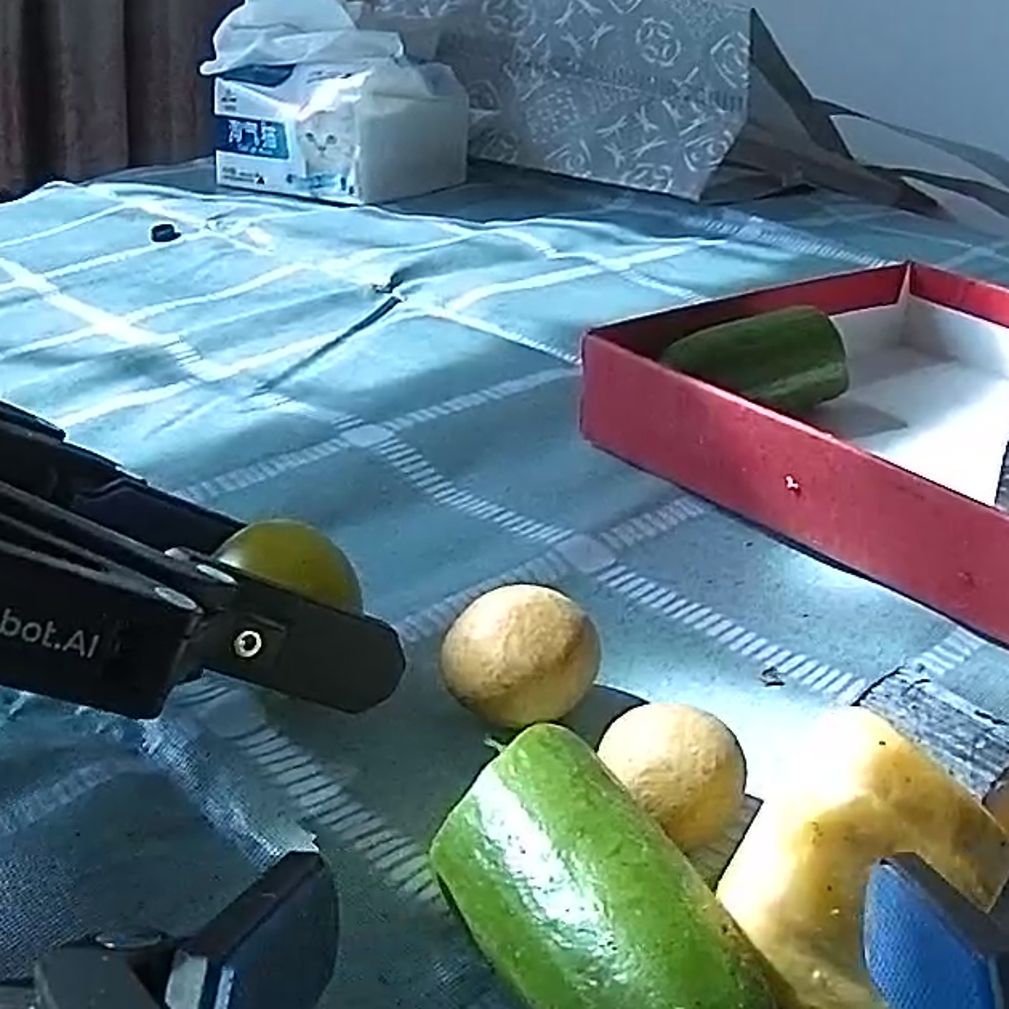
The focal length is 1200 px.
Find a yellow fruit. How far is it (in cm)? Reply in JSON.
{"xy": [519, 654], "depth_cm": 23.1}
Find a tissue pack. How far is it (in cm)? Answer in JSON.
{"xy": [333, 133], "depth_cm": 61.8}
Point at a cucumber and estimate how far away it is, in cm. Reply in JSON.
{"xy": [574, 892], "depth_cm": 16.6}
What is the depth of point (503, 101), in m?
0.690
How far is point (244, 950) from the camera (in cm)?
10.3
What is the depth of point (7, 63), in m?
0.993
